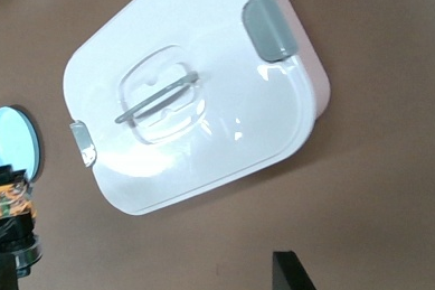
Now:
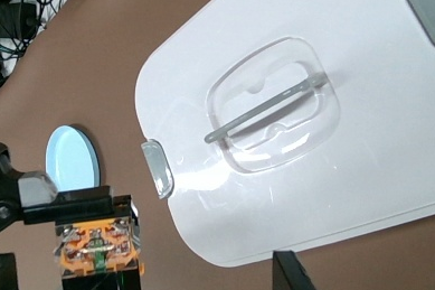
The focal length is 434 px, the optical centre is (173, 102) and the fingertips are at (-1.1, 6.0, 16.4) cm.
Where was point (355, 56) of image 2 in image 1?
[214, 61]
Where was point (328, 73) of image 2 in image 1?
[198, 72]
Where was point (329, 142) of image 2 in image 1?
[200, 121]
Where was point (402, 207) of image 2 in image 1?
[243, 164]
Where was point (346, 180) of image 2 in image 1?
[211, 147]
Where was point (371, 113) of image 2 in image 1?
[225, 101]
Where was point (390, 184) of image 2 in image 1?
[237, 149]
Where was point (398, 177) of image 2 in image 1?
[241, 144]
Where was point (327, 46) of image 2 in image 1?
[197, 53]
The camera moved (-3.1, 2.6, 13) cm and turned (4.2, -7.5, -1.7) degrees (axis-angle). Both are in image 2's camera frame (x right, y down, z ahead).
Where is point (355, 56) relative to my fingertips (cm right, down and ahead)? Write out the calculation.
In image 1: (214, 61)
Lens distortion: small
Corrected for the turn = (214, 61) rotated by (-4.2, 7.5, 1.7) degrees = (273, 95)
Shift in x = 273 - 355 = -82 px
Pixels from centre = 273 - 173 = 100 px
Depth = (focal length * move right - pixels from centre * move ahead) / shift = (434 * (-3.1) - 100 * 13) / (-82) = (-1345.4 - 1300) / (-82) = -2645.4 / (-82) = 32.3 cm
Right of the camera = (x - centre x) * depth / focal length = (355 - 173) * 32.3 / 434 = 13.5 cm
Down from the camera = (y - centre y) * depth / focal length = (56 - 102) * 32.3 / 434 = -3.4 cm
From the fingertips = (right, down, depth) - fingertips = (13.5, -3.4, 32.3) - (-1.1, 6.0, 16.4) = (14.6, -9.4, 15.9) cm
Between the fingers? no
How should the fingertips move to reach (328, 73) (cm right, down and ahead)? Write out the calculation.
In image 1: (198, 72)
Lens distortion: small
Corrected for the turn = (198, 72) rotated by (-4.2, 7.5, 1.7) degrees = (256, 105)
Shift in x = 256 - 328 = -72 px
Pixels from centre = 256 - 173 = 83 px
Depth = (focal length * move right - pixels from centre * move ahead) / shift = (434 * (-3.1) - 83 * 13) / (-72) = (-1345.4 - 1079) / (-72) = -2424.4 / (-72) = 33.7 cm
Right of the camera = (x - centre x) * depth / focal length = (328 - 173) * 33.7 / 434 = 12.0 cm
Down from the camera = (y - centre y) * depth / focal length = (73 - 102) * 33.7 / 434 = -2.3 cm
From the fingertips = (right, down, depth) - fingertips = (12.0, -2.3, 33.7) - (-1.1, 6.0, 16.4) = (13.1, -8.3, 17.3) cm
Between the fingers? no
